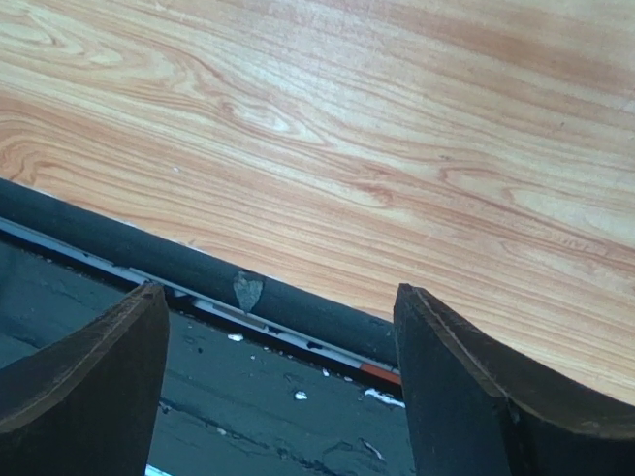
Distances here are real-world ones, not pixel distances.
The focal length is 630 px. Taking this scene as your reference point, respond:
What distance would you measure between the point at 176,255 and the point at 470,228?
14.9 centimetres

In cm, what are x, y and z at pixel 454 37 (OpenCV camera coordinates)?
(4.7, -7.0, 22.1)

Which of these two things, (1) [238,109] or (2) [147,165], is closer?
(1) [238,109]

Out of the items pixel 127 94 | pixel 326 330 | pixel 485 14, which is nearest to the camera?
pixel 485 14

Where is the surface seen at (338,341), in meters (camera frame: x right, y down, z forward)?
(0.010, 0.051, 0.312)

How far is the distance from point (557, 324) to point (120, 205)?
204mm

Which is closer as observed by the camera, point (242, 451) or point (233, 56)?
point (233, 56)

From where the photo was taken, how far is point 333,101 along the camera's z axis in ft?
0.802

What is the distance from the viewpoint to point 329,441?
32.0cm

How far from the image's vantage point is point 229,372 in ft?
1.056

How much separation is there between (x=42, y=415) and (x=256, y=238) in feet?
0.690

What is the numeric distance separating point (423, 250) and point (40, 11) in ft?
0.644

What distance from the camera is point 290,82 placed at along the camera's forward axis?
246 millimetres

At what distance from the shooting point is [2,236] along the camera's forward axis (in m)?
0.339

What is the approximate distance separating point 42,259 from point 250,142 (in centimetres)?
14.9

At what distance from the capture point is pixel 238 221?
283mm

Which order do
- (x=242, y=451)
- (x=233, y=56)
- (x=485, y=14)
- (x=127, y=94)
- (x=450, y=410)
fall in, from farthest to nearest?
1. (x=242, y=451)
2. (x=127, y=94)
3. (x=233, y=56)
4. (x=485, y=14)
5. (x=450, y=410)

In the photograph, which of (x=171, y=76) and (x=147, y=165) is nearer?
(x=171, y=76)

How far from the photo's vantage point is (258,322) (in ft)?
1.056

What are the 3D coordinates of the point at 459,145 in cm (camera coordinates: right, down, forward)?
(5.3, -3.5, 23.7)

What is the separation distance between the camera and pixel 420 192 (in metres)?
0.250

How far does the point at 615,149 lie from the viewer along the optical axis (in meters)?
0.221

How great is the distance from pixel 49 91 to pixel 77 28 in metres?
0.036
